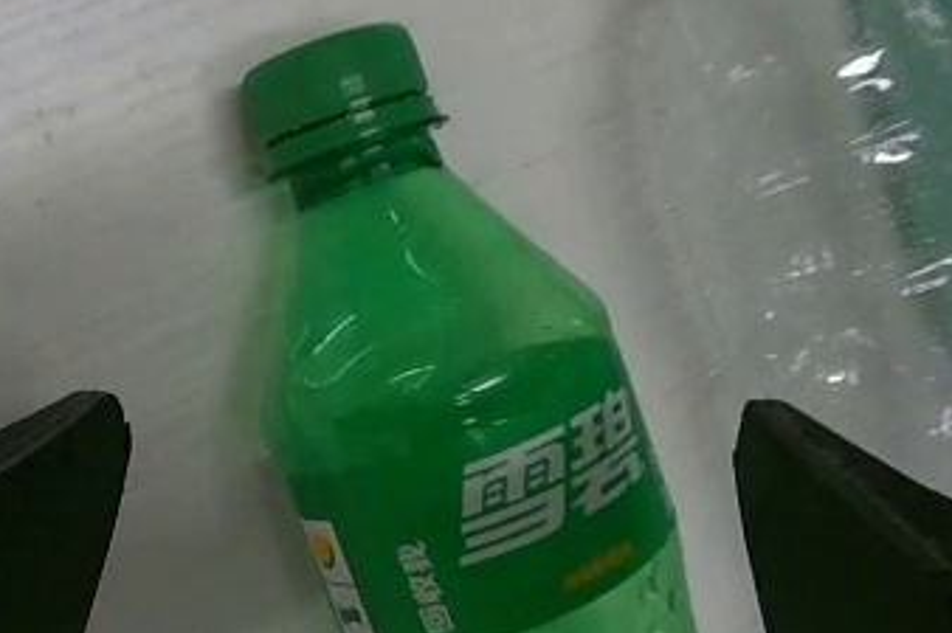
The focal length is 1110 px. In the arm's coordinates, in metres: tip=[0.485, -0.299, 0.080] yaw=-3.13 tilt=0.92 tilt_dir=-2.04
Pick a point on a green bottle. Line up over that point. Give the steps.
Green bottle: at (457, 434)
Going straight down, the gripper lands at: (383, 406)
Error right in the image ≈ 0.008 m
Error up in the image ≈ -0.004 m
Image right, in the arm's axes = (cos(yaw), sin(yaw)) = (cos(-3.13), sin(-3.13)) = (-1.000, -0.012)
Image up, in the arm's axes = (-sin(yaw), cos(yaw)) = (0.012, -1.000)
Move = error right · image right + error up · image up = 0.008 · (-1.000, -0.012) + (-0.004) · (0.012, -1.000) = (-0.008, 0.004) m
Goal = tip + move = (0.485, -0.299) + (-0.008, 0.004) = (0.477, -0.295) m
Distance to move = √((-0.008)² + 0.004²) = 0.009 m
Lined up before moving (within 0.02 m)? 0.009 < 0.02, so yes
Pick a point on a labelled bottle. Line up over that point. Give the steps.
Labelled bottle: at (826, 173)
Going straight down, the gripper lands at: (383, 406)
Error right in the image ≈ 0.092 m
Error up in the image ≈ 0.034 m
Image right, in the arm's axes = (cos(yaw), sin(yaw)) = (cos(-3.13), sin(-3.13)) = (-1.000, -0.012)
Image up, in the arm's axes = (-sin(yaw), cos(yaw)) = (0.012, -1.000)
Move = error right · image right + error up · image up = 0.092 · (-1.000, -0.012) + 0.034 · (0.012, -1.000) = (-0.092, -0.035) m
Goal = tip + move = (0.485, -0.299) + (-0.092, -0.035) = (0.393, -0.334) m
Distance to move = √((-0.092)² + (-0.035)²) = 0.098 m
Lined up before moving (within 0.02 m)? 0.098 ≥ 0.02, so no
